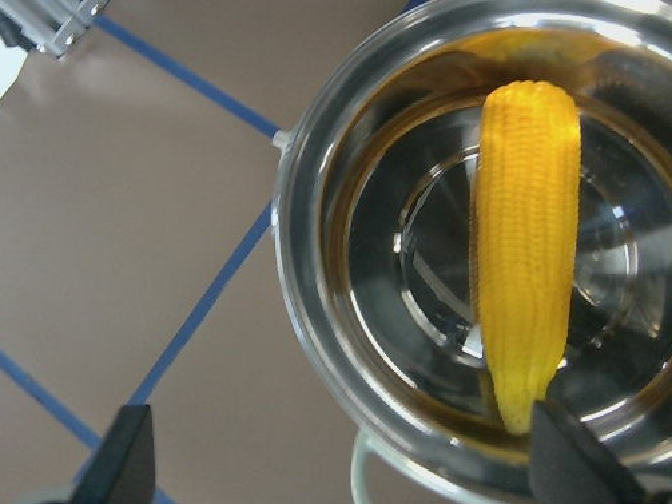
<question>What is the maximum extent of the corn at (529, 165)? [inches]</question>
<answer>~7.0 inches</answer>
